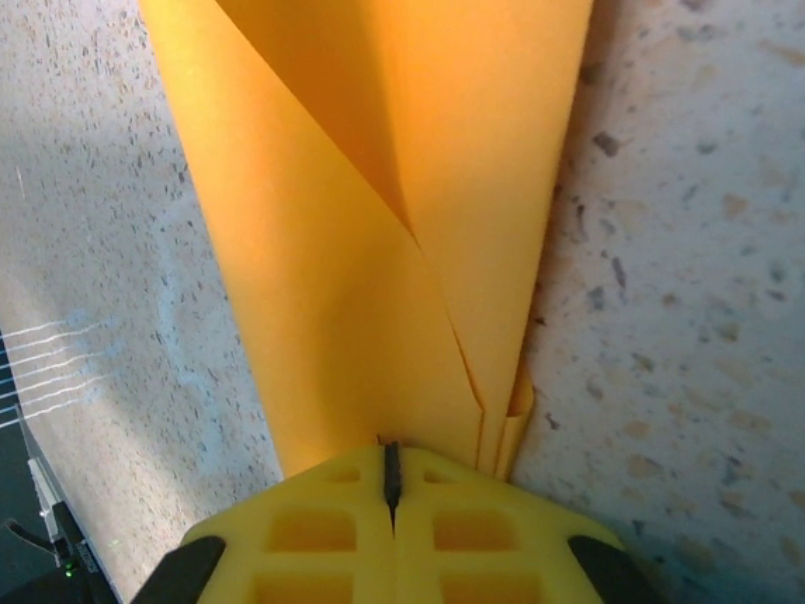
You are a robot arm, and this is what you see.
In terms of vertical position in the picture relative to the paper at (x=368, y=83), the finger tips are further down.
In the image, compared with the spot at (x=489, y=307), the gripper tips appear lower.
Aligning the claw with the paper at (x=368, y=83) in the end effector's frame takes 0.4 centimeters left and 6.2 centimeters up.
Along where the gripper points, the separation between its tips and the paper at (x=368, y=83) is 0.9 centimeters.
